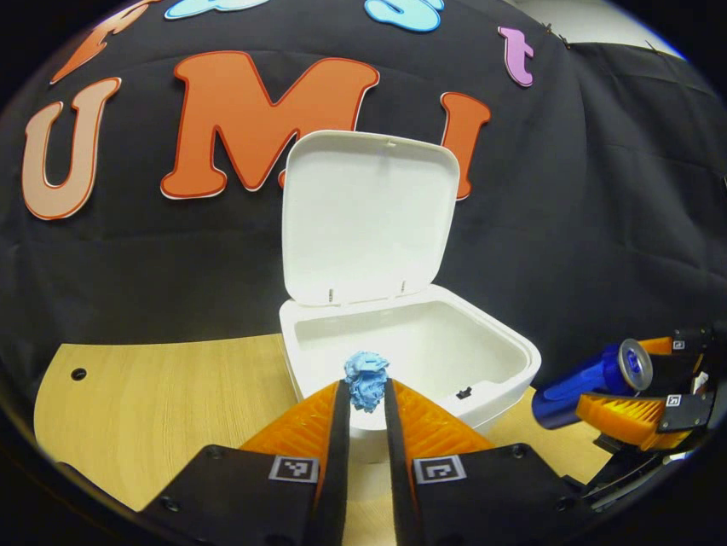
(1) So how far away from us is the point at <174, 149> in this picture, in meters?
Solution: 0.329 meters
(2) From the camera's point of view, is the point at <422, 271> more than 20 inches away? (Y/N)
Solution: N
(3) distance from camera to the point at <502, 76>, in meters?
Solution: 0.490 meters
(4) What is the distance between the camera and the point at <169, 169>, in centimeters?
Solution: 34.3 centimeters
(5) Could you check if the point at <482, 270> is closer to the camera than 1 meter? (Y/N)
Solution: Y
